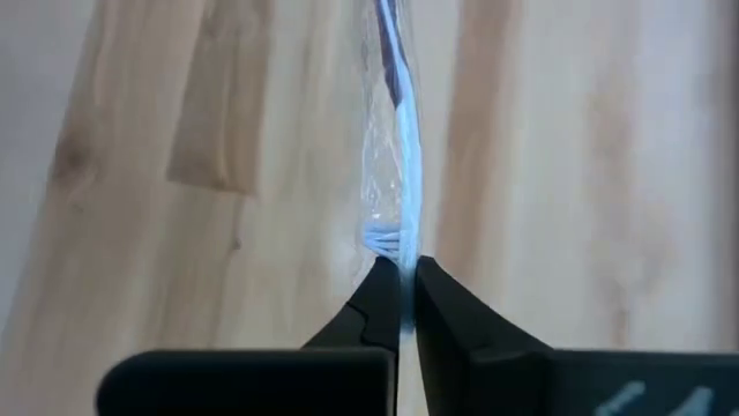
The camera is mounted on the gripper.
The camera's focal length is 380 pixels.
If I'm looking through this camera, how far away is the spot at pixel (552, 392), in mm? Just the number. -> 36
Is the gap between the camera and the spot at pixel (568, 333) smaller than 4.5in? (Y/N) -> N
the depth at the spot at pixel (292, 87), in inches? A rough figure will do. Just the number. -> 7
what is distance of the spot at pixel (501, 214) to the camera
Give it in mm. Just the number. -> 208
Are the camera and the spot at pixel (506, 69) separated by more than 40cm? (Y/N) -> N
